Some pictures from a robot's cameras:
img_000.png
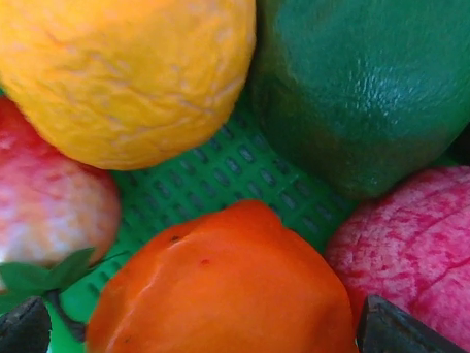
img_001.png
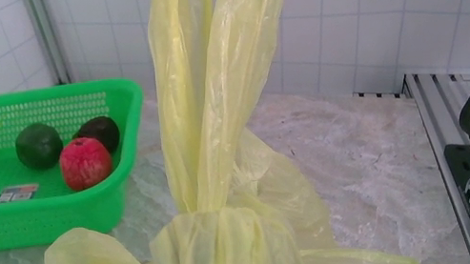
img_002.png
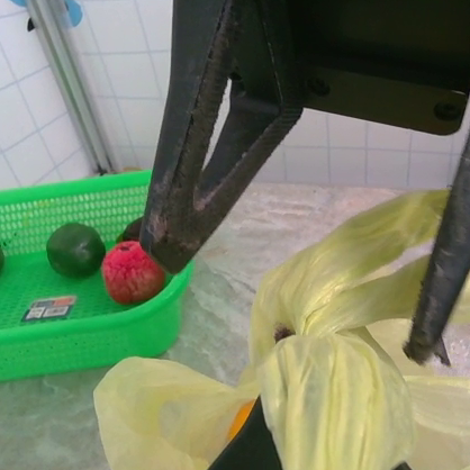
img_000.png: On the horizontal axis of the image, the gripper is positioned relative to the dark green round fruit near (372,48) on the left.
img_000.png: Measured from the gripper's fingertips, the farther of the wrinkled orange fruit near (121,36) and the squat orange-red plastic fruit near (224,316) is the wrinkled orange fruit.
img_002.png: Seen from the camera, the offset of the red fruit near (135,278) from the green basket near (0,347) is 2.8 inches to the right, 1.5 inches up and 4.5 inches forward.
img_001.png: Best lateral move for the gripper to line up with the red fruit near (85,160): left.
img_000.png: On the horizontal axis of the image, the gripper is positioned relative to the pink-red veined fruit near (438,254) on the left.
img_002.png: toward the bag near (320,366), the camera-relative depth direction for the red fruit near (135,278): closer
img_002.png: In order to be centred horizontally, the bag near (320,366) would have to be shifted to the left.
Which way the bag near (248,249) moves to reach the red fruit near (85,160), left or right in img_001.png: left.
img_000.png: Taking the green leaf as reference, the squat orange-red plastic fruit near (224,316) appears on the right side in the photo.
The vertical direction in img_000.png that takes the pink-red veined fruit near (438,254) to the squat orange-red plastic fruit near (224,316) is down.
